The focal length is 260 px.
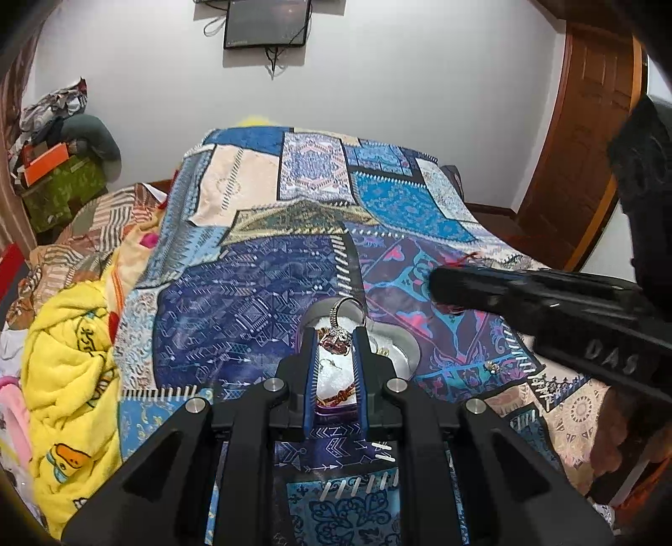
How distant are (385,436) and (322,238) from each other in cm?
25.5

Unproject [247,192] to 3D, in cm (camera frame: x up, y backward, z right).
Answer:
(16.2, -49.8, -18.6)

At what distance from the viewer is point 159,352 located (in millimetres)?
193

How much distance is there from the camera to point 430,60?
41.06 inches

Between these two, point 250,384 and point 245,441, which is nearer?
point 245,441

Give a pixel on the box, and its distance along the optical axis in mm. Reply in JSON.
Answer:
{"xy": [409, 351], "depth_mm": 199}

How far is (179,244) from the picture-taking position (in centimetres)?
31.2

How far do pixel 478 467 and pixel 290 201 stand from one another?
50.0 centimetres

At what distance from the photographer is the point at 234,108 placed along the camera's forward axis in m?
1.087

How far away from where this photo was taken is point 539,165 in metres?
1.494

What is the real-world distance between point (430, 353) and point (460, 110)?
168.0 cm

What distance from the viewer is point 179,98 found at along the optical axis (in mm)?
947

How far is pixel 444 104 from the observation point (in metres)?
1.251

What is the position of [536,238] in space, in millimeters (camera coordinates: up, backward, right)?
(262, -1605, 1603)

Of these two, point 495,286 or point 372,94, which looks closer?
point 495,286

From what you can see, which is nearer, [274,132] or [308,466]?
[308,466]

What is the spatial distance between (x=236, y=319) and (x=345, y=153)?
1.927ft

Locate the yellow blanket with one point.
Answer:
(72, 348)

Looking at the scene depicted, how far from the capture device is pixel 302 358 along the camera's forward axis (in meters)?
0.098
